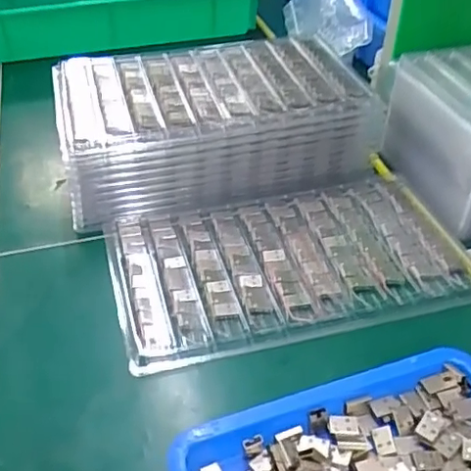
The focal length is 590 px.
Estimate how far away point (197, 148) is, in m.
0.551
